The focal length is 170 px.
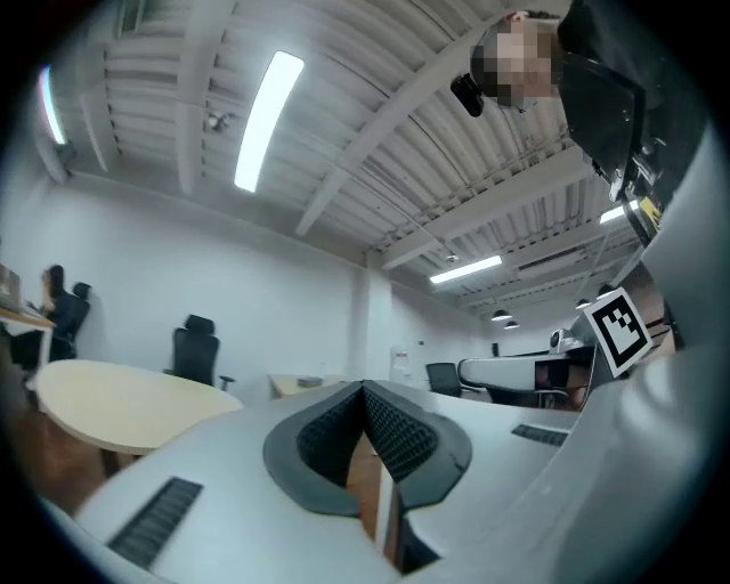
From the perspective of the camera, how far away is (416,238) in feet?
8.45

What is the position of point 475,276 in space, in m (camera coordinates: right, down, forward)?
(2.476, -0.368, 3.542)

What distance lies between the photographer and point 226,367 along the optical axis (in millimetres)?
1520

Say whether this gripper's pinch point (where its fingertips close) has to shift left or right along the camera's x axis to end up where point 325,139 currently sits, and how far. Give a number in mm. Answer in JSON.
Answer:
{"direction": "left", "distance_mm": 410}

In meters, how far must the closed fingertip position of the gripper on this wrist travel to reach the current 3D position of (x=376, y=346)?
2.70

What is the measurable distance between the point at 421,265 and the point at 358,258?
144.7 cm

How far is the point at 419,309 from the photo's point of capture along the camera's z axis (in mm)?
3937

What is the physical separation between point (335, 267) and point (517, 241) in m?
3.31

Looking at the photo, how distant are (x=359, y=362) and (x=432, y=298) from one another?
2845 mm

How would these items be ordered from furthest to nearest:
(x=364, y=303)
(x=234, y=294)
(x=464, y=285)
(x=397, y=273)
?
(x=464, y=285) > (x=397, y=273) > (x=364, y=303) > (x=234, y=294)

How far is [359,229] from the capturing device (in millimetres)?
2694

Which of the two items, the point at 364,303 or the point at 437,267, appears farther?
the point at 437,267

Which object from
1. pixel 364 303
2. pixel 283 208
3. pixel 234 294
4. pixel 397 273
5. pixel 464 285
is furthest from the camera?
pixel 464 285

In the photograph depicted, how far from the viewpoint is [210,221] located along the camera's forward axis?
1669 mm

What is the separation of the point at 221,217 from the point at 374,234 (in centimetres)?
226.6

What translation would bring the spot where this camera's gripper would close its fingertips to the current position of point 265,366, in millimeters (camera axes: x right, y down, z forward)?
(-1210, 830, 1689)

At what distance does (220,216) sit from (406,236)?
2769 millimetres

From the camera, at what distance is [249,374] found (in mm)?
1661

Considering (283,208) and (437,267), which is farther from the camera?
(437,267)

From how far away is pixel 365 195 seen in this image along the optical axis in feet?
6.73

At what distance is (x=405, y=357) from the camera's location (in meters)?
2.99

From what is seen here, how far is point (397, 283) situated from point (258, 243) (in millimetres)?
2605

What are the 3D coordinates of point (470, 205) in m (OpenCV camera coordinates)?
(1.364, -1.139, 1.919)

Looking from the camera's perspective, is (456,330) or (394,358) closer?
(394,358)

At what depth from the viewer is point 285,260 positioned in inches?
88.53

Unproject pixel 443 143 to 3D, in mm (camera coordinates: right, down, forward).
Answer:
(770, -1500, 1319)

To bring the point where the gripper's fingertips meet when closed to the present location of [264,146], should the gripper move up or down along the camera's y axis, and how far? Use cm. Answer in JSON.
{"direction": "up", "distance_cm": 113.2}
